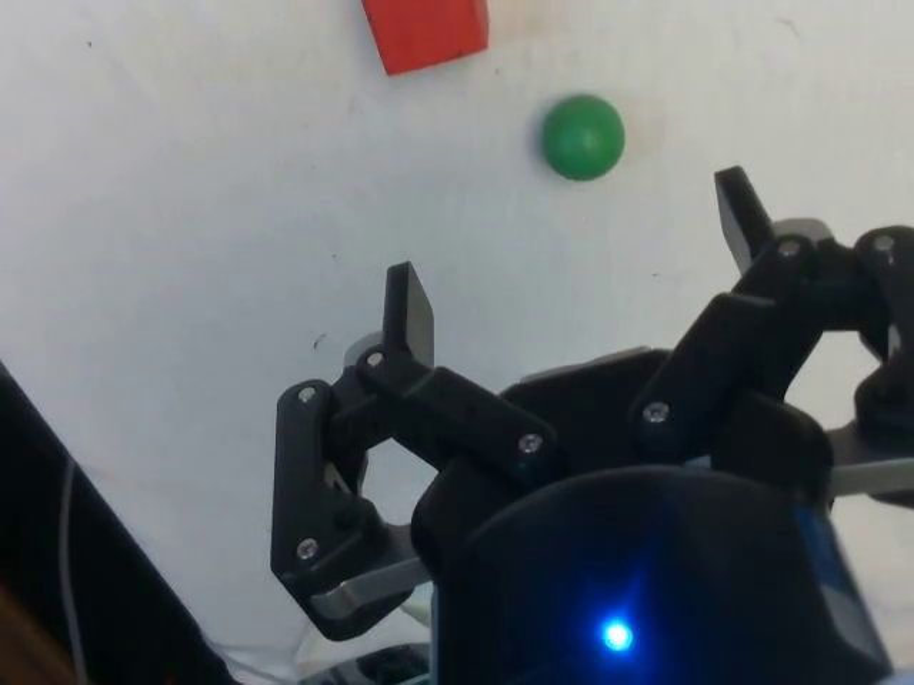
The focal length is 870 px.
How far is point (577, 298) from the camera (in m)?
0.553
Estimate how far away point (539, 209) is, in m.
0.512
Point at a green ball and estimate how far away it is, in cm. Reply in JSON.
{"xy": [583, 137], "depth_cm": 44.3}
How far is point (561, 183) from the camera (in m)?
0.500
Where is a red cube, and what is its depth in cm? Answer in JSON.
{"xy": [424, 32], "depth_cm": 39.8}
